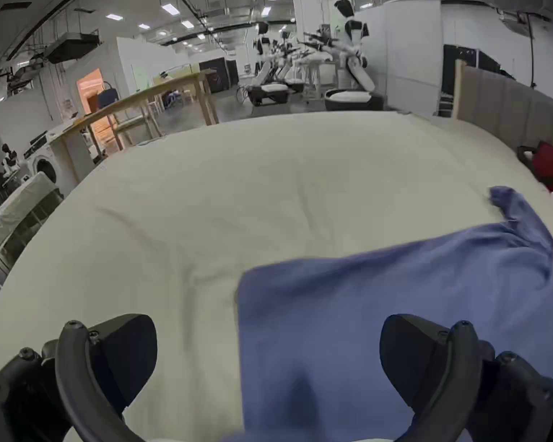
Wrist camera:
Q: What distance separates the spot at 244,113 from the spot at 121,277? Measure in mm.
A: approximately 3403 mm
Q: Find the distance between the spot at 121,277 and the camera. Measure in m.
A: approximately 0.235 m
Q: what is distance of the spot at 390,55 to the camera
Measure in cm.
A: approximately 205.0 cm
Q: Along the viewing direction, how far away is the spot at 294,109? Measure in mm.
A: approximately 2799 mm
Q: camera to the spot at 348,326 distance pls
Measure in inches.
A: approximately 6.5 in
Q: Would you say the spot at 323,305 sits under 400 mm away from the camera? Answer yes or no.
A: yes
